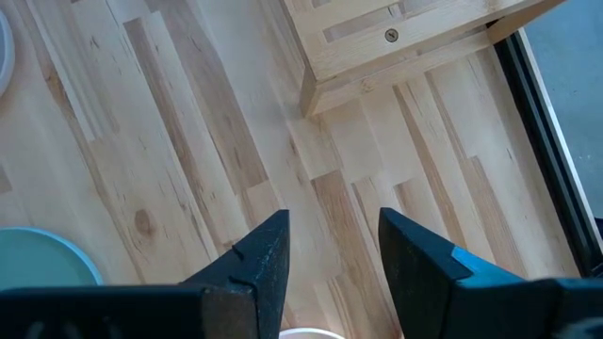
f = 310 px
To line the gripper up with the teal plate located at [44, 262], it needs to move 31 centimetres to the left.
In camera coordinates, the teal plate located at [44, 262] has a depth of 34 centimetres.
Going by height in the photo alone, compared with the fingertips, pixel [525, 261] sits lower.
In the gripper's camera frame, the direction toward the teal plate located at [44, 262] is down.
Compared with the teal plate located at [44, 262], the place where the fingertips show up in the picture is higher.
